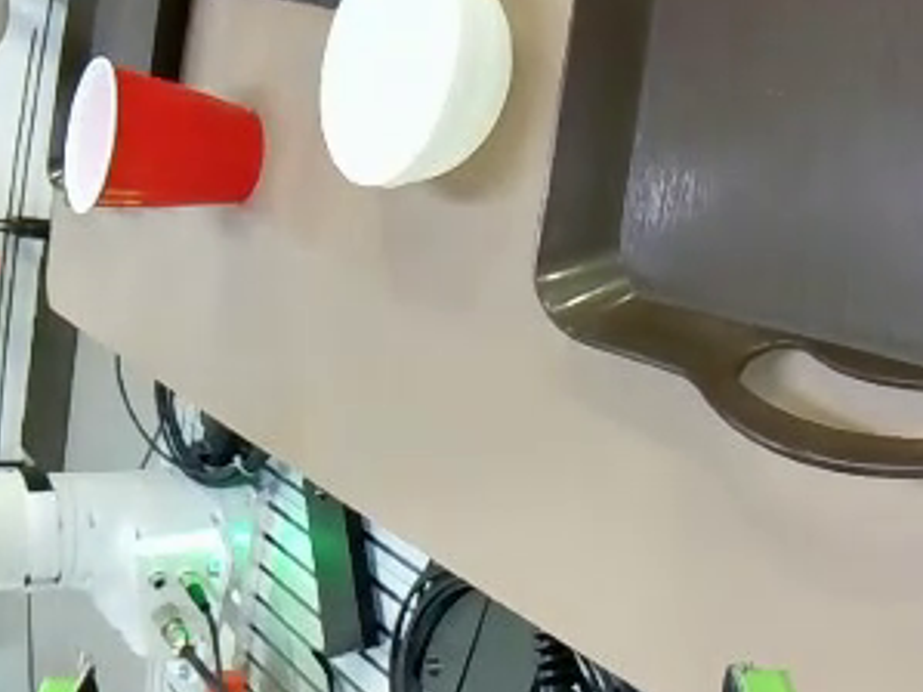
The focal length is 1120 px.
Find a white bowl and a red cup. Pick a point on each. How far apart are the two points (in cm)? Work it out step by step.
White bowl: pixel (421, 38), depth ≈ 45.8 cm
Red cup: pixel (152, 140), depth ≈ 65.0 cm
Difference across the image ≈ 15.4 cm
Depth difference = 65.0 - 45.8 = 19.2 cm
Distance = sqrt(difference across the image^2 + depth difference^2) = sqrt(15.4^2 + 19.2^2) = 24.6 cm
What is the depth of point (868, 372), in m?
0.318
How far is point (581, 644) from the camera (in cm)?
43.2
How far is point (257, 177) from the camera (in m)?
0.714
